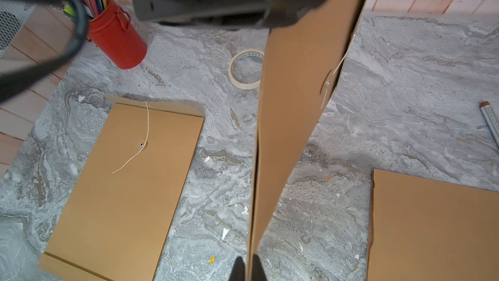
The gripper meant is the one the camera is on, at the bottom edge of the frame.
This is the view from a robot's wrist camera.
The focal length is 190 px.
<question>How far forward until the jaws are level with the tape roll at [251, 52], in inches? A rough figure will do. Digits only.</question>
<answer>17</answer>
